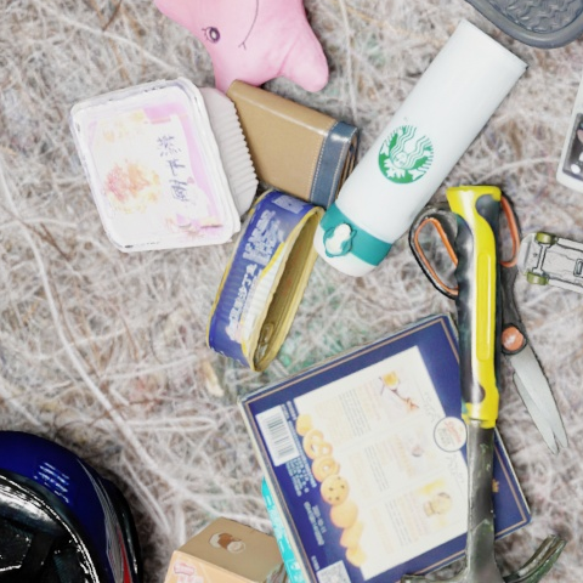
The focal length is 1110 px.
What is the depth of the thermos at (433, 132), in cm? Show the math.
Edge pixels: (497, 41), (332, 267)
True size across the view ≈ 22.7 cm
Size in the image = sqrt((497 - 332)^2 + (267 - 41)^2) = 280 px
Distance from the camera = focal length * true size / size in the image = 1110 * 22.7 / 280 = 90.0 cm
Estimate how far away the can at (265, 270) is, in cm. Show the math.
Edge pixels: (298, 198), (231, 358)
True size across the view ≈ 14.6 cm
Size in the image = sqrt((298 - 231)^2 + (358 - 198)^2) = 173 px
Distance from the camera = focal length * true size / size in the image = 1110 * 14.6 / 173 = 93.7 cm
